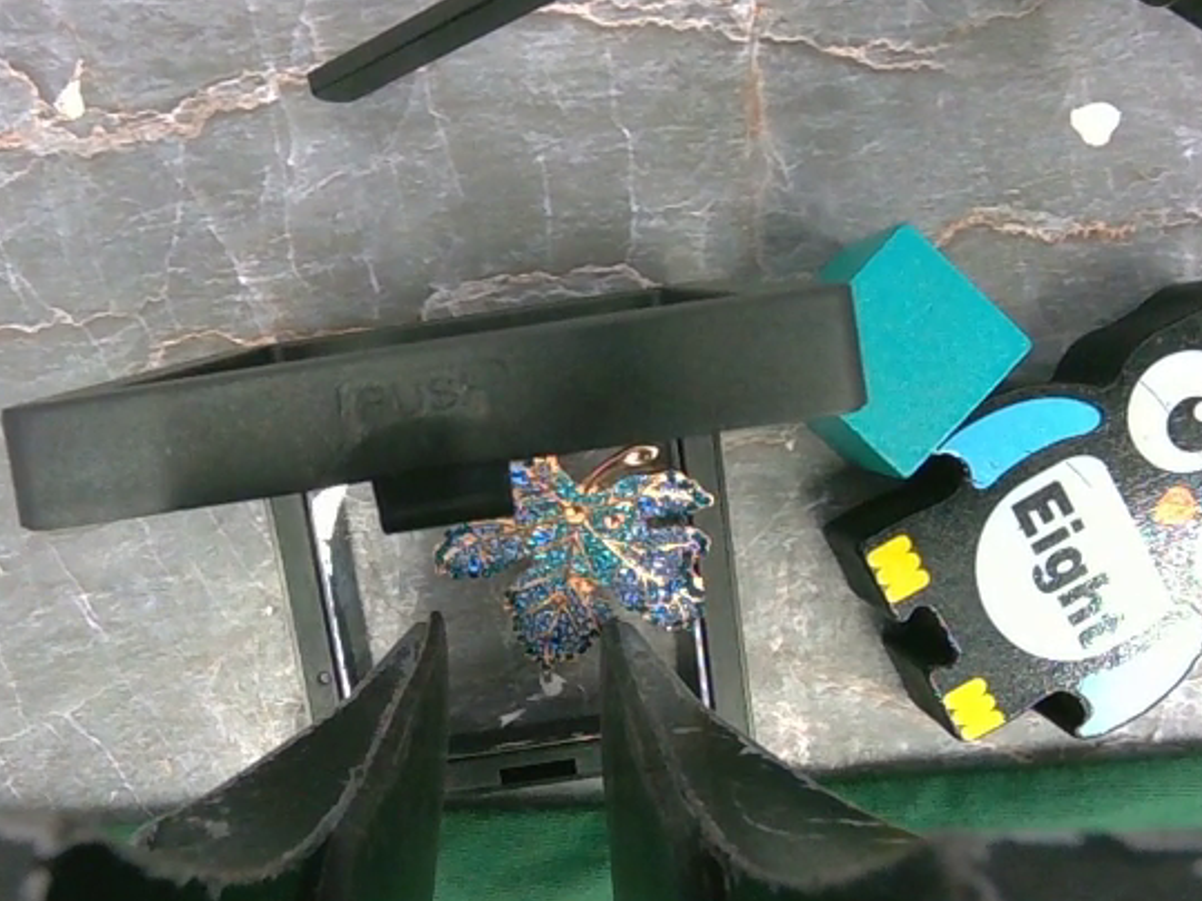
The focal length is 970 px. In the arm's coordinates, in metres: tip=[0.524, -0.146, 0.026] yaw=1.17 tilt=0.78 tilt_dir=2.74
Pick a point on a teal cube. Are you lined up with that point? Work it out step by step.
Teal cube: at (937, 340)
Going straight down, the gripper lands at: (525, 634)
Gap right in the picture ≈ 0.056 m
Gap up in the picture ≈ 0.045 m
Picture right, in the arm's axes = (cos(yaw), sin(yaw)) = (cos(1.17), sin(1.17)) = (0.390, 0.921)
Picture up, in the arm's axes = (-sin(yaw), cos(yaw)) = (-0.921, 0.390)
Move = gap right * picture right + gap up * picture up = 0.056 * (0.390, 0.921) + 0.045 * (-0.921, 0.390) = (-0.020, 0.069) m
Target = tip + move = (0.524, -0.146) + (-0.020, 0.069) = (0.504, -0.077) m
Length of the move = sqrt((-0.020)^2 + 0.069^2) = 0.072 m
Lined up (within 0.02 m)? 0.072 >= 0.02, so no
